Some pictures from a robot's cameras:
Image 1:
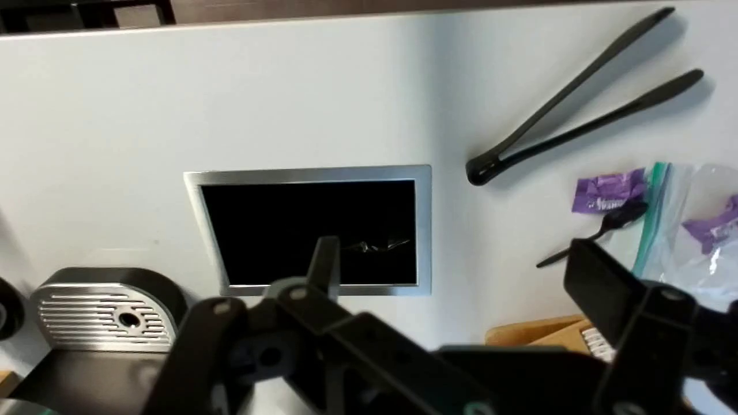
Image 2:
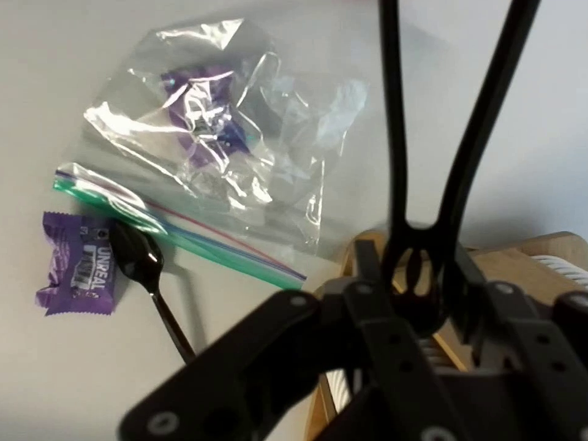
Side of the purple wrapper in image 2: left.
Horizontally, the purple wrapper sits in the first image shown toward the right.
